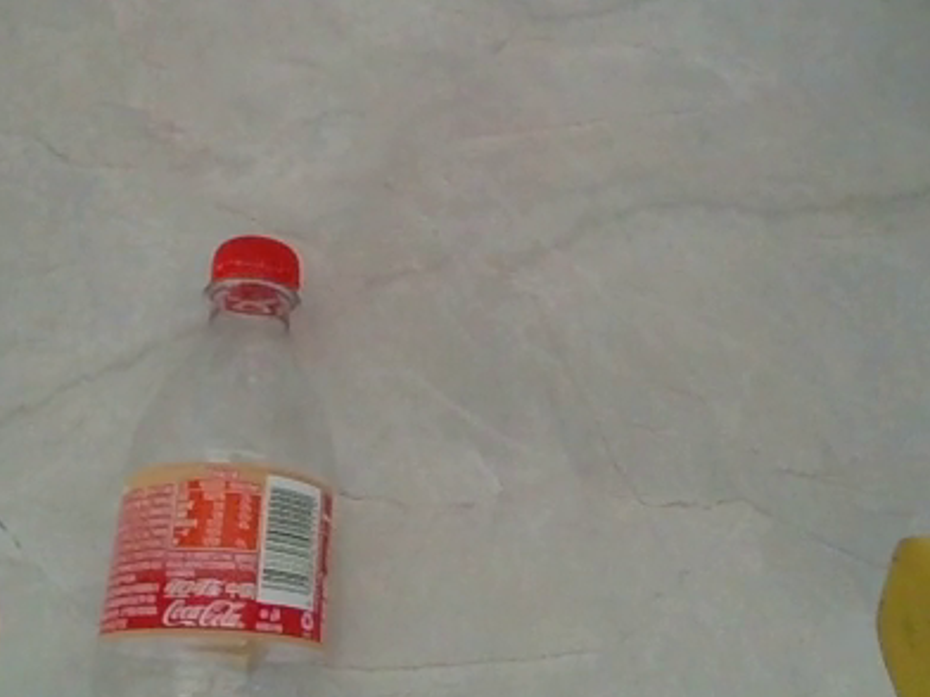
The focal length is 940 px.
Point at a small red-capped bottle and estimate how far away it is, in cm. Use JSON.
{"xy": [217, 619], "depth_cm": 23.4}
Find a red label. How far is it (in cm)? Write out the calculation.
Position in the image: (221, 544)
Edges: (116, 545), (326, 561)
Apparent size = sqrt((326 - 116)^2 + (561 - 545)^2) = 211 px
Real size: about 5.7 cm
Depth = focal length * real size / apparent size = 940 * 5.7 / 211 = 25.4 cm
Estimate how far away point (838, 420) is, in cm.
32.6
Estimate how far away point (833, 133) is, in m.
0.389
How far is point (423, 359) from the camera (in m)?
0.335
